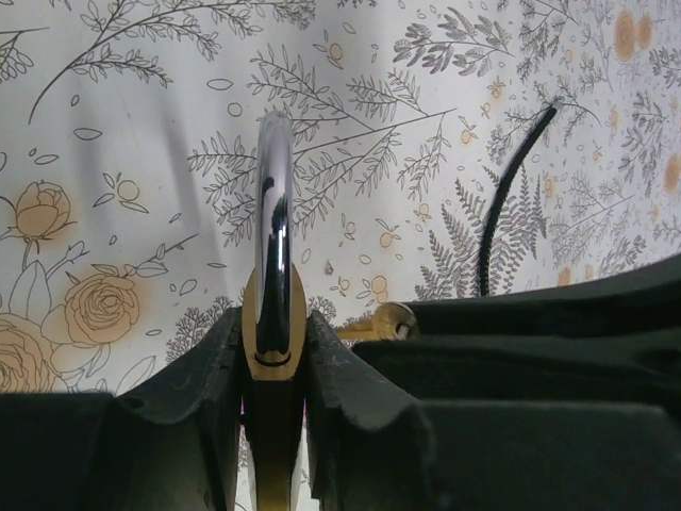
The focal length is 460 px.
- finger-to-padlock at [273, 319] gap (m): 0.052
